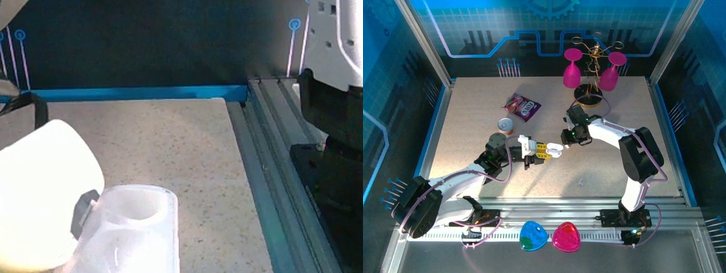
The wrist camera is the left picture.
Comparing the surface at (90, 92) and the surface at (301, 164), the smaller distance from the camera belongs to the surface at (301, 164).
Taking depth into account, the surface at (88, 36) and the surface at (301, 164) are 38.1 cm apart.
The range from the camera to the surface at (241, 268) is 38.2 cm.
The distance from the surface at (338, 90) to the surface at (61, 204) is 33.3 cm.
Looking through the camera, the surface at (61, 204) is about 7.6 cm away.
